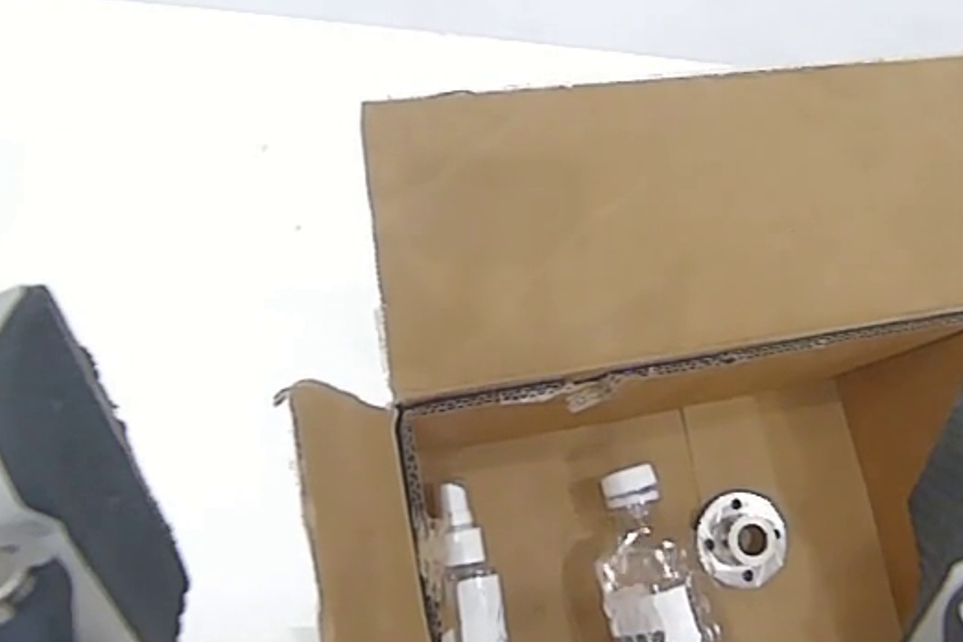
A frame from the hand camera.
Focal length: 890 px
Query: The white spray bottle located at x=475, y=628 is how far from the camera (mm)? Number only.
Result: 459
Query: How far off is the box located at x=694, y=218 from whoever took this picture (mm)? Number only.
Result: 359
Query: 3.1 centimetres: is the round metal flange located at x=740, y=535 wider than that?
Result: yep
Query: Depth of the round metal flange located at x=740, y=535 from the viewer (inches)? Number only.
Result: 20.8
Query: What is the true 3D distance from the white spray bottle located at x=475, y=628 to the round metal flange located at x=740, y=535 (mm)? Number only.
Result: 173
